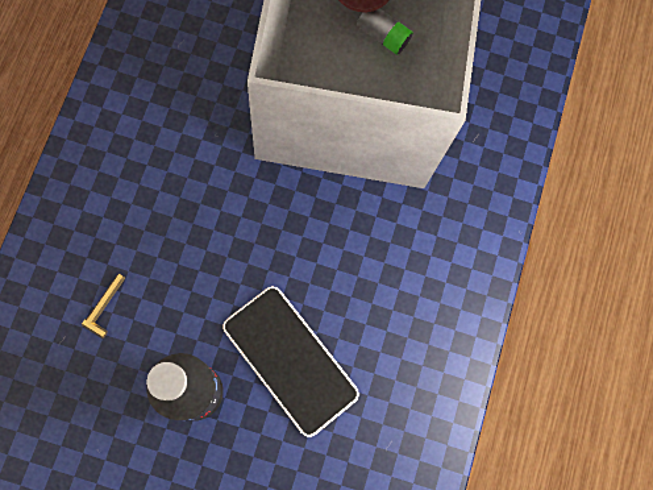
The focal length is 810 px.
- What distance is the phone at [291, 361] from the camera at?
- Approx. 88.7 centimetres
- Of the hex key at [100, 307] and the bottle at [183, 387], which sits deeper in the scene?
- The hex key
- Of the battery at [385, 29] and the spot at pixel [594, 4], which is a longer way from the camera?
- The spot at pixel [594, 4]
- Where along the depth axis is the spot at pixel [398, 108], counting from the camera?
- Approx. 73.1 centimetres
